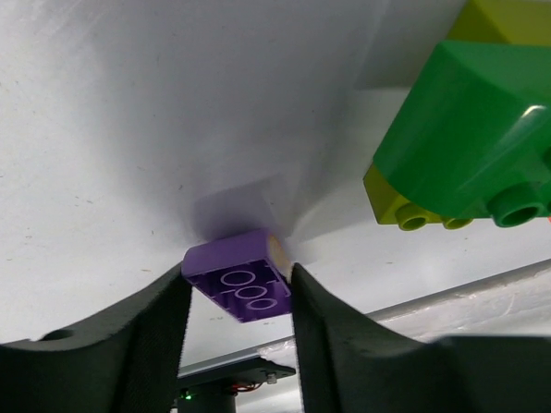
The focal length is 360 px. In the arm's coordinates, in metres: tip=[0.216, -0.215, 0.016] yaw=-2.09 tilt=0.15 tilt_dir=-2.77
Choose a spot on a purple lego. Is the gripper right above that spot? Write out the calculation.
Purple lego: at (238, 275)
Where the gripper would land: (239, 267)
Offset right in the image ≈ 0.000 m
Offset up in the image ≈ 0.004 m
Image right, in the arm's axes = (cos(yaw), sin(yaw)) = (cos(-2.09), sin(-2.09)) = (-0.496, -0.868)
Image up, in the arm's axes = (-sin(yaw), cos(yaw)) = (0.868, -0.496)
Move = offset right × image right + offset up × image up = 0.000 × (-0.496, -0.868) + 0.004 × (0.868, -0.496) = (0.003, -0.002) m
New position = tip + move = (0.216, -0.215) + (0.003, -0.002) = (0.219, -0.217) m
Length of the move = √(0.003² + (-0.002)²) = 0.004 m
Lined up (within 0.02 m)? 0.004 < 0.02, so yes
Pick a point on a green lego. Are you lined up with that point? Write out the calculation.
Green lego: at (463, 129)
Where the gripper would land: (239, 267)
Offset right in the image ≈ 0.043 m
Offset up in the image ≈ 0.088 m
Image right, in the arm's axes = (cos(yaw), sin(yaw)) = (cos(-2.09), sin(-2.09)) = (-0.496, -0.868)
Image up, in the arm's axes = (-sin(yaw), cos(yaw)) = (0.868, -0.496)
Move = offset right × image right + offset up × image up = 0.043 × (-0.496, -0.868) + 0.088 × (0.868, -0.496) = (0.055, -0.081) m
New position = tip + move = (0.216, -0.215) + (0.055, -0.081) = (0.271, -0.296) m
Length of the move = √(0.055² + (-0.081)²) = 0.098 m
Lined up (within 0.02 m)? 0.098 ≥ 0.02, so no
